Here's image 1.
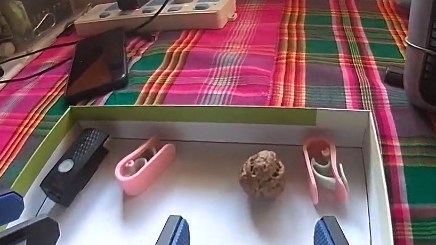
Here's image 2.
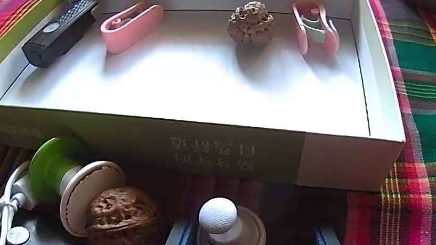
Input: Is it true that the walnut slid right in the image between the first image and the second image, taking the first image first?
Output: no
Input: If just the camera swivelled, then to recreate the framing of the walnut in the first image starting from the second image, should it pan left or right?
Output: left
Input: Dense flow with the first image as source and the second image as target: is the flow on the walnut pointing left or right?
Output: left
